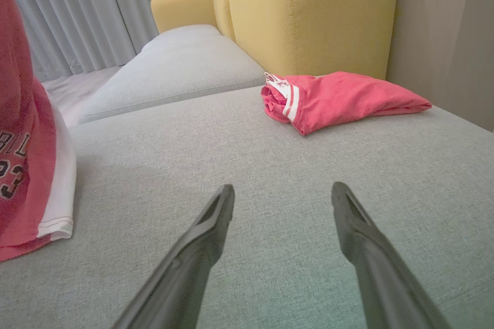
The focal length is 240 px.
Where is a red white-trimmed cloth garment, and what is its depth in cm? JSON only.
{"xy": [312, 102], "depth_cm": 31.1}
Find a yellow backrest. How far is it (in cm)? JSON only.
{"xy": [308, 22], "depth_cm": 57.5}
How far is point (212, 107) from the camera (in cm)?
38.9
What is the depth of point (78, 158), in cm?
29.3
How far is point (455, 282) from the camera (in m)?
0.164
